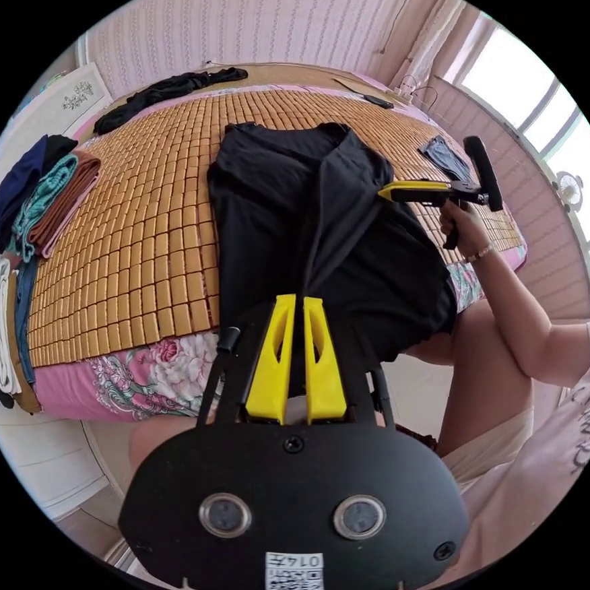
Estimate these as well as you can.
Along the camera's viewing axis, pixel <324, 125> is 17.6 in out.
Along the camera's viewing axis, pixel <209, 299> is 10.5 in out.
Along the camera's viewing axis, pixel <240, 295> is 10.5 in out.
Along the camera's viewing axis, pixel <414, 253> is 13.2 in out.
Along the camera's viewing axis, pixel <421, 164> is 19.6 in out.
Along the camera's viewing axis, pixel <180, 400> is 9.0 in out.
